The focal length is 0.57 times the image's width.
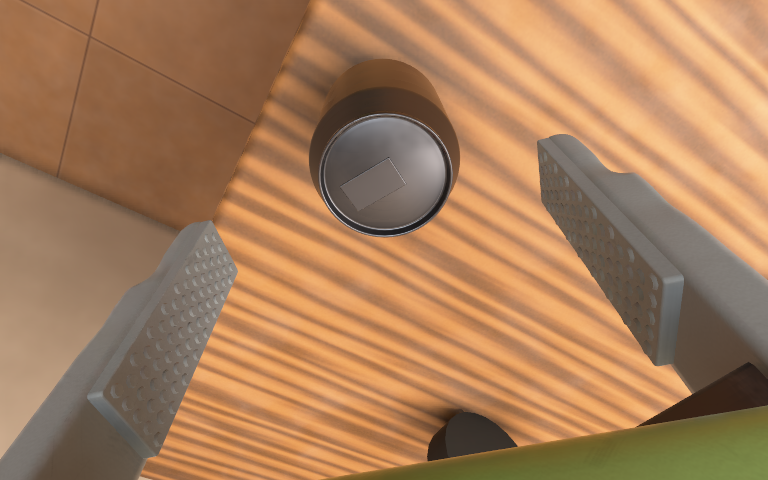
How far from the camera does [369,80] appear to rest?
19.0 centimetres

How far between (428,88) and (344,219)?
7.2 centimetres

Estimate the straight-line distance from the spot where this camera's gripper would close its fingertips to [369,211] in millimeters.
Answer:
47

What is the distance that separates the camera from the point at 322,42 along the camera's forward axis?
237 mm

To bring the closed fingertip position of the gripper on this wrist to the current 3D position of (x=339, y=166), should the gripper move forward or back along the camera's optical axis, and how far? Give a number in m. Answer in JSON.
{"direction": "forward", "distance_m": 0.035}

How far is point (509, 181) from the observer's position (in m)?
0.281

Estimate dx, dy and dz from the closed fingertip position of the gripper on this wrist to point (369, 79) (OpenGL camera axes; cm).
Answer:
(-0.3, 5.9, -4.6)

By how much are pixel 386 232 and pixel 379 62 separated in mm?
88

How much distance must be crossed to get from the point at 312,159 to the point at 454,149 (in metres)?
0.059

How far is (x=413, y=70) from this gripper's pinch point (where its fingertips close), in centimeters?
10.9

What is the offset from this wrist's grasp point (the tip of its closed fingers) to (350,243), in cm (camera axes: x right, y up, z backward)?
(-2.0, -1.2, -15.7)

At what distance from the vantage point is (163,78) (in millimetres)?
931

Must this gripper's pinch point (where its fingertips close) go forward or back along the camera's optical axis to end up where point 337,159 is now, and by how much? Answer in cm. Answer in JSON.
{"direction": "forward", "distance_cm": 3.4}

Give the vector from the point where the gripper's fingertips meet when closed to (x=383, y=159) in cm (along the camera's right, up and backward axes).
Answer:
(0.2, 2.3, -3.4)

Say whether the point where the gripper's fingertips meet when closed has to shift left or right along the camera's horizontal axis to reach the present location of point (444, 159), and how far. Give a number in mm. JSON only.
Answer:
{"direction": "right", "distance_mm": 27}

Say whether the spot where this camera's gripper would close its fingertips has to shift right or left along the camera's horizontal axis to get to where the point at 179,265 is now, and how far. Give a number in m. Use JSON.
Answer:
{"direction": "left", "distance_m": 0.054}

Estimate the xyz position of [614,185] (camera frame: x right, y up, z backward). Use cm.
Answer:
(5.2, 1.2, -10.1)

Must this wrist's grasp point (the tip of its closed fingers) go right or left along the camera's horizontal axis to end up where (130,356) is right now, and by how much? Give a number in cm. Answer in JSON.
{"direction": "left", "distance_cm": 5.2}

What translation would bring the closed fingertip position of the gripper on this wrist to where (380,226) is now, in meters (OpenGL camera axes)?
(0.001, -0.003, -0.051)

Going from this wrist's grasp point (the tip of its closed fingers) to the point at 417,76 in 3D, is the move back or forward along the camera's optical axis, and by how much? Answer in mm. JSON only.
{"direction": "forward", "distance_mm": 68}
